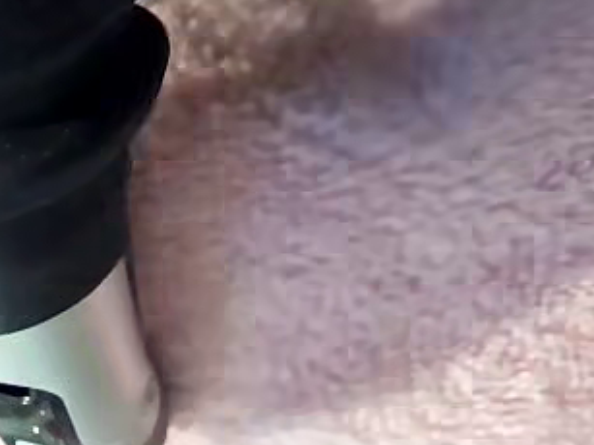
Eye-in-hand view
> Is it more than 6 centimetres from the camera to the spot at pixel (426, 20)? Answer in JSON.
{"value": true}
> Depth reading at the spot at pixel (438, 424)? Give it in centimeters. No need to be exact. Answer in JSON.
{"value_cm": 10}
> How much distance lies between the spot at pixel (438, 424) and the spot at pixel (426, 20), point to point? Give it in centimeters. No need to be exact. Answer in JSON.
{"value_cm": 6}
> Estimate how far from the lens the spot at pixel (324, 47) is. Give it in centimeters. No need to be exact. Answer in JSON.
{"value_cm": 9}
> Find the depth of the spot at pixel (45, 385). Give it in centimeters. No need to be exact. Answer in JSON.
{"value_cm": 8}
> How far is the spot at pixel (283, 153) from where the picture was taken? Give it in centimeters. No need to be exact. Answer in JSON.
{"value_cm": 9}
